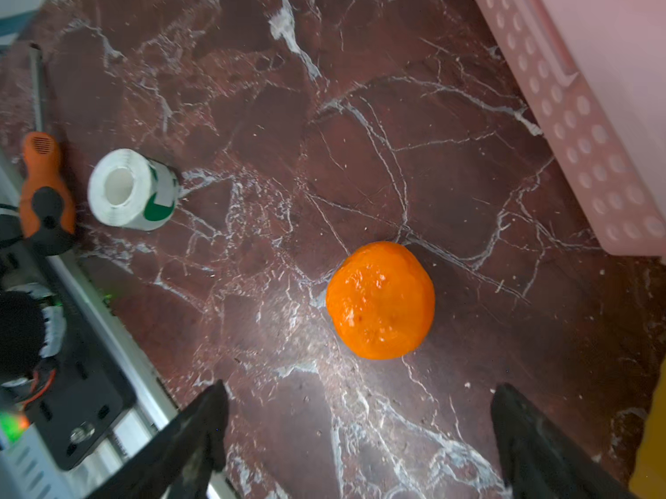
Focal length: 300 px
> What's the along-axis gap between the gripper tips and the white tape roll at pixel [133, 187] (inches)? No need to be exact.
6
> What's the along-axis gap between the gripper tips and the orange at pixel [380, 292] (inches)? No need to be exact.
3
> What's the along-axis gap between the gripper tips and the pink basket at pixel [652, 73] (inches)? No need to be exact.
6
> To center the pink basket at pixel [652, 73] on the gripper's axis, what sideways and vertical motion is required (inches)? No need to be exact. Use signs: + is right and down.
[7, -3]
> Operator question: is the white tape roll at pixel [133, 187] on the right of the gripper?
no
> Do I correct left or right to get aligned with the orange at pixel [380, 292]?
right
